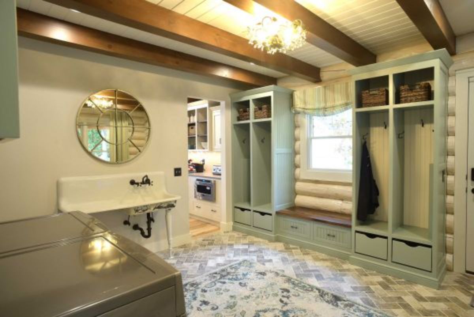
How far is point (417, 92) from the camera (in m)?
2.793
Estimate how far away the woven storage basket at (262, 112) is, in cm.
414.1
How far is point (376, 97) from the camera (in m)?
3.047
